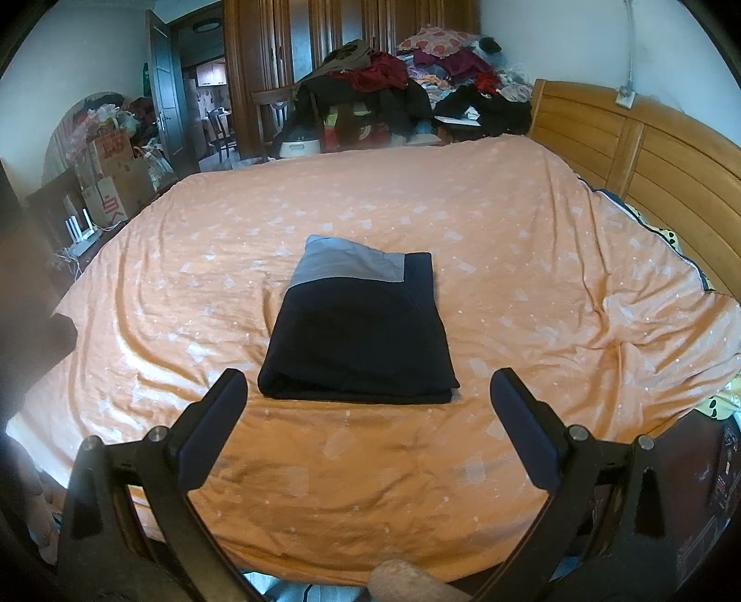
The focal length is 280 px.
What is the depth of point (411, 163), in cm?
103.1
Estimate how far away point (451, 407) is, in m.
0.32
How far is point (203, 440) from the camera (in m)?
0.07
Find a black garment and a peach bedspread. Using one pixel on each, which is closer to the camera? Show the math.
Black garment: pixel (348, 339), depth ≈ 37.7 cm
Peach bedspread: pixel (554, 287), depth ≈ 48.0 cm
Depths: 37.7 < 48.0
Closer: black garment
